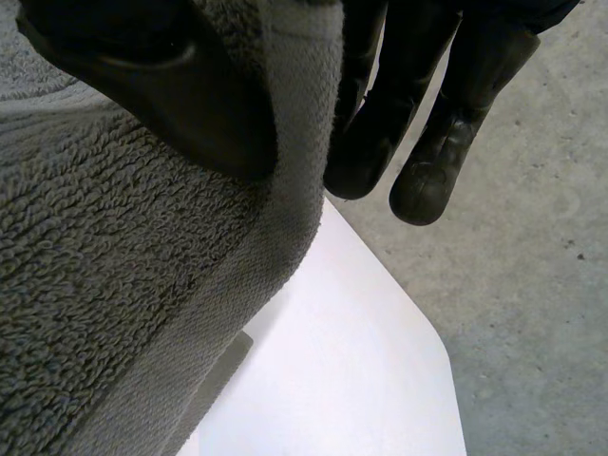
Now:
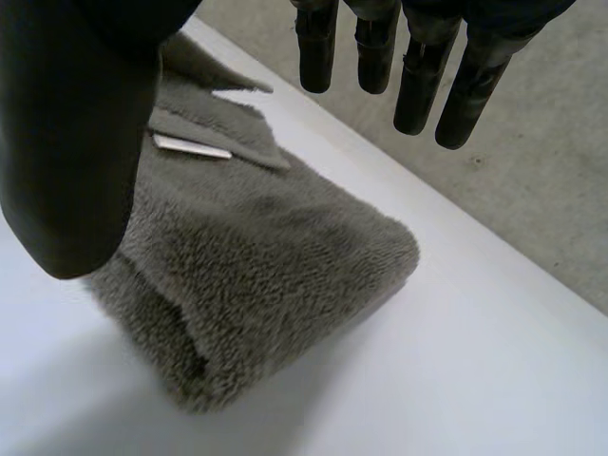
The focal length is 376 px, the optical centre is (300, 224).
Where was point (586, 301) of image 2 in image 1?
[363, 242]
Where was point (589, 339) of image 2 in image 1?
[339, 273]
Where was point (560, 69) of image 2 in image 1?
out of view
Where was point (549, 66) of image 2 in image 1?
out of view
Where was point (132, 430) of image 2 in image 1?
out of view
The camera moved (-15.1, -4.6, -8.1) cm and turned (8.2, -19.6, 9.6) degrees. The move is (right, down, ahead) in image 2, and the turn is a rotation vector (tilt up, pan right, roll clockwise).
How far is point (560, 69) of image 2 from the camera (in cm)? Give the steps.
Match in image 1: out of view, so can't triangulate
Estimated depth ≈ 51.9 cm
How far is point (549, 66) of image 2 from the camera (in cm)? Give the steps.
Match in image 1: out of view, so can't triangulate
Estimated depth ≈ 52.4 cm
